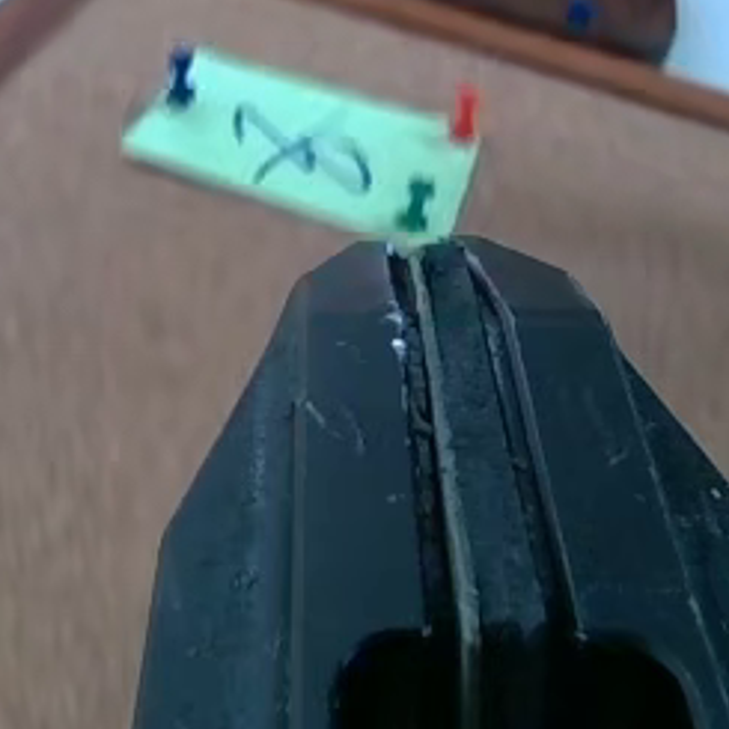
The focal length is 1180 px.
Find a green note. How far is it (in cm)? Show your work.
Pixel: (334, 156)
Opposite edges: (150, 106), (466, 191)
Span in the image = sqrt((466 - 150)^2 + (191 - 106)^2) = 327 px
True span: about 8.4 cm
Distance = focal length * true span / span in the image = 1180 * 8.4 / 327 = 30.3 cm
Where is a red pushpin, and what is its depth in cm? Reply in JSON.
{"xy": [468, 96], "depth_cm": 32.0}
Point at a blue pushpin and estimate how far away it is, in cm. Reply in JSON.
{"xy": [182, 52], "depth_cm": 31.2}
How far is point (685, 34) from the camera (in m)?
0.408
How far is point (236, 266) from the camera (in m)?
0.262
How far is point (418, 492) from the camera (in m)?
0.064
